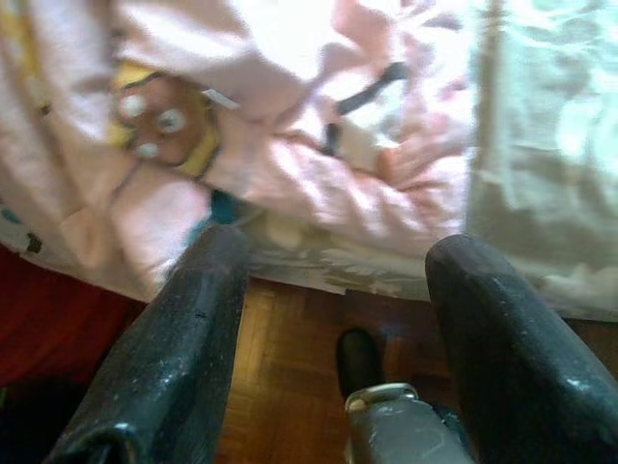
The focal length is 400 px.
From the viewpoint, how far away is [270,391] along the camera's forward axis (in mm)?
696

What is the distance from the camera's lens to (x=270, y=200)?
24.0 centimetres

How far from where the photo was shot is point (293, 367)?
69.8 centimetres

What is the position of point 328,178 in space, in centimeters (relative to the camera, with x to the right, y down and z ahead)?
(1.0, -3.2, 23.0)

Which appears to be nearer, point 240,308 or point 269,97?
point 240,308

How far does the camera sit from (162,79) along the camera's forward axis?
0.572 feet

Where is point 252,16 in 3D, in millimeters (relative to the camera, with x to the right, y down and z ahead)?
(-27, -100, 178)

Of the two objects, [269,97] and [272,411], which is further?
[272,411]

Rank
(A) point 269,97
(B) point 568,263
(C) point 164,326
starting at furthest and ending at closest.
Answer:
(B) point 568,263
(A) point 269,97
(C) point 164,326

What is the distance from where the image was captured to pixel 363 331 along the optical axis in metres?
0.694

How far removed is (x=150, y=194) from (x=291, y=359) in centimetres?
55.9

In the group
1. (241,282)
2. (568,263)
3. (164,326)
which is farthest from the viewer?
(568,263)

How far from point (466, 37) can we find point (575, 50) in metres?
0.068

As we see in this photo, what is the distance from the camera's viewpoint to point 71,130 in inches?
7.50

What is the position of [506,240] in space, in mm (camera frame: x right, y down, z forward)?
(128, 6, 252)

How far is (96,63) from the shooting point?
7.11 inches

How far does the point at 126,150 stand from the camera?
19.0 centimetres

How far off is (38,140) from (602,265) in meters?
0.351

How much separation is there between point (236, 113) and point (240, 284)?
0.464 ft

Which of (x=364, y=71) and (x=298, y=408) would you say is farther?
(x=298, y=408)

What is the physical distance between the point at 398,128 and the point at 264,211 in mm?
101

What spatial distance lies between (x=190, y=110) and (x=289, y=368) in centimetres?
59.5

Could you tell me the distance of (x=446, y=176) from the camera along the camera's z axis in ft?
0.743
